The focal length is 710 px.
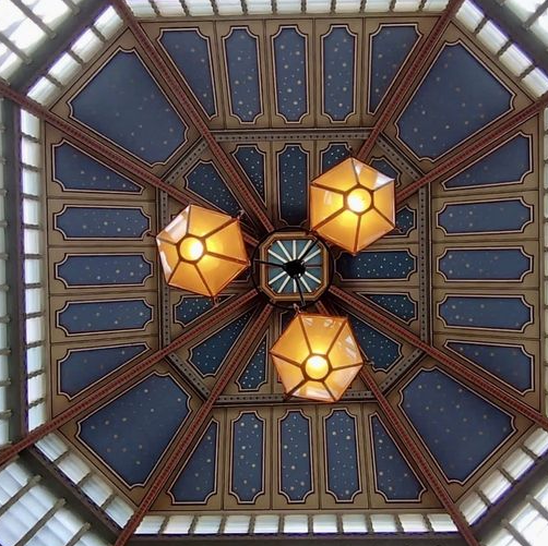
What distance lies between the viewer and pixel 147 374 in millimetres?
14637

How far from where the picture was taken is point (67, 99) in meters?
13.6

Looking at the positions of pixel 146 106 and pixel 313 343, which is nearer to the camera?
pixel 313 343

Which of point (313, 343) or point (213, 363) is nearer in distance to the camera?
point (313, 343)

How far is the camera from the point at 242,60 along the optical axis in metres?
13.5

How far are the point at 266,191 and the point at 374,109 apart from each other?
2.68m

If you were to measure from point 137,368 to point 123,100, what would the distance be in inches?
208

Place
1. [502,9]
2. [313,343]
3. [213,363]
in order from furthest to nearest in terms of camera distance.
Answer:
1. [213,363]
2. [502,9]
3. [313,343]

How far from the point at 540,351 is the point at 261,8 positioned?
8.44 m

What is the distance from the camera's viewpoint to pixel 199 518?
558 inches

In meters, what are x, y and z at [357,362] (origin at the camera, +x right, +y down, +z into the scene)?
(1.18, 1.27, 10.01)

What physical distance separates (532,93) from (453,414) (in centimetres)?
647

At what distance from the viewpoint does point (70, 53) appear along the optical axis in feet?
43.1

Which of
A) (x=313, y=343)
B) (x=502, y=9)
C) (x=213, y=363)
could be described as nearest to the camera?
(x=313, y=343)

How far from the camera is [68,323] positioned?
14225 mm

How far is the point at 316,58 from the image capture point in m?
13.5

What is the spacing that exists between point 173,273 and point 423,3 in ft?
22.5

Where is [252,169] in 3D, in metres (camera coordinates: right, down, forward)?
(-0.43, -2.10, 14.39)

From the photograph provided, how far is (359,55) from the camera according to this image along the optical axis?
1339 centimetres

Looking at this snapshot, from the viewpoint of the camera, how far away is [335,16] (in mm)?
13171

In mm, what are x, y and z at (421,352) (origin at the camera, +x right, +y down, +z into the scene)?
(3036, 1636, 14494)

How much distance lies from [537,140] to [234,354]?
731 cm

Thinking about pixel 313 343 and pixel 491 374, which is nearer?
pixel 313 343
